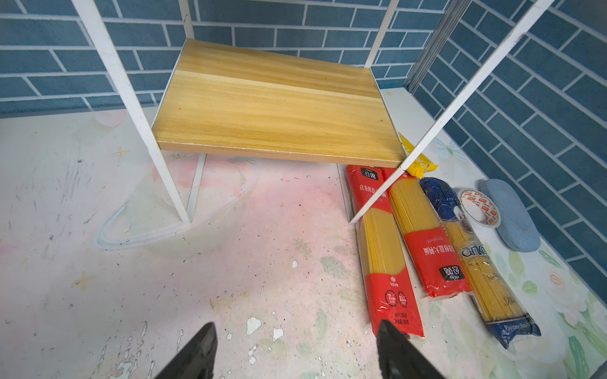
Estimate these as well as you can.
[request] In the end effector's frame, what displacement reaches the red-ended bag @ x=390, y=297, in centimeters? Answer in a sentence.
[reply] It's 13.5 cm to the right, 16.4 cm down and 15.2 cm forward.
